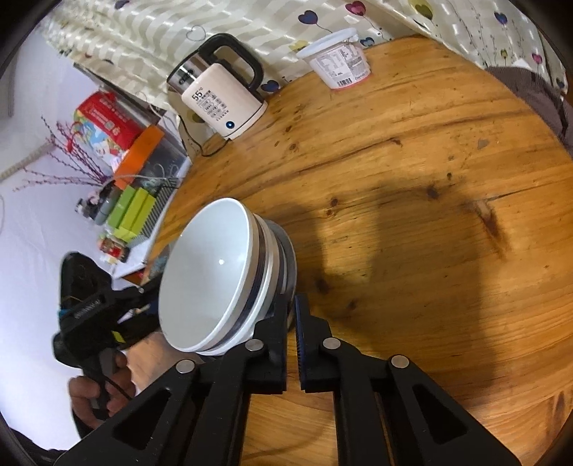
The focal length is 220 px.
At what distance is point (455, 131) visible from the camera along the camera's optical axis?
14.1 centimetres

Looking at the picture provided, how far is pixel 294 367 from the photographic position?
14.7 cm

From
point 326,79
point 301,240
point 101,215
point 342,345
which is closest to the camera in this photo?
point 342,345

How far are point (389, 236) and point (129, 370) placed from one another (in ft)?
0.95

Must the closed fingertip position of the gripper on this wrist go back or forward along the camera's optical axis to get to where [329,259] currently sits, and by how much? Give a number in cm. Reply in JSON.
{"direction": "forward", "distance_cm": 4.5}

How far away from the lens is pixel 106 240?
0.67 metres

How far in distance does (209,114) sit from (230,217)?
407 millimetres

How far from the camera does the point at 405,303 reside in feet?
0.40

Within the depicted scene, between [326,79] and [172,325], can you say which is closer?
[172,325]

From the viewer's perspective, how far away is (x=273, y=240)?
5.49 inches

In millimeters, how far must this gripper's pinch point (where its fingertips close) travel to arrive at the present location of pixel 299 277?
57

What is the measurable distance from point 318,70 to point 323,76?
0.02 meters

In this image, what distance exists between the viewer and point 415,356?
0.10 meters

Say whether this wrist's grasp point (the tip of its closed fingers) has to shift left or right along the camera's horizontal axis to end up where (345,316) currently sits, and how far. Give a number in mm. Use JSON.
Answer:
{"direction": "right", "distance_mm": 40}

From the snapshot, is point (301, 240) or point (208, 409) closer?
point (208, 409)

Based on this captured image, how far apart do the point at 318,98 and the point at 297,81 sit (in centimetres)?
20.7

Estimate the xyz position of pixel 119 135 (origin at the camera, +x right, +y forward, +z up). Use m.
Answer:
(-0.604, 0.552, 0.389)

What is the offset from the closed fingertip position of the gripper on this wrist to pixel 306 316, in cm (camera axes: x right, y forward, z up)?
(0.8, -3.1, 0.2)

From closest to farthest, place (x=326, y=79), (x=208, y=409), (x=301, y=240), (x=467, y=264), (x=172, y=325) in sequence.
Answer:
(x=208, y=409), (x=467, y=264), (x=172, y=325), (x=301, y=240), (x=326, y=79)

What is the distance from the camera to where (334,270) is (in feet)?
0.55

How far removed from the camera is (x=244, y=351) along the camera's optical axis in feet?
0.24

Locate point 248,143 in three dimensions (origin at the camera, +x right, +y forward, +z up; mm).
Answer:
(-78, 410, 203)

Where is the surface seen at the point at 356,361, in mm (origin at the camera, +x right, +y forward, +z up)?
(25, 68, -42)

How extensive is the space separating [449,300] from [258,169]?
0.985ft

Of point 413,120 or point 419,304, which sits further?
point 413,120

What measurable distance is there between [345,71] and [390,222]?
0.911 feet

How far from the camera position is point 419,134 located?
16.8cm
